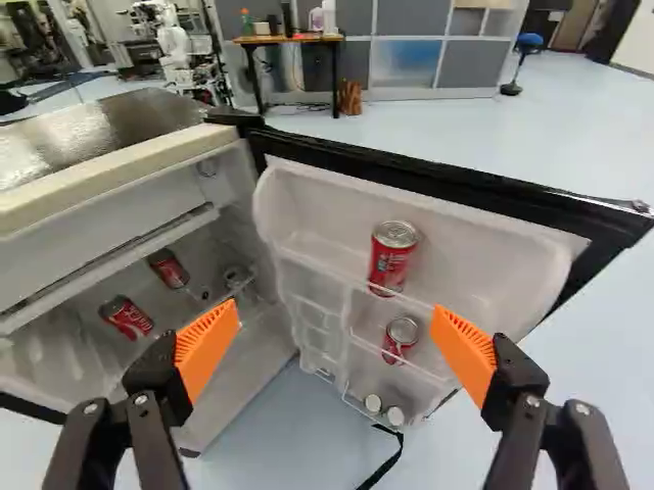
Q: The red can at column 392, row 256 vs the point at column 539, row 239: how much deeper into the scene is the first? Tell me briefly.
A: It's 0.07 m farther away.
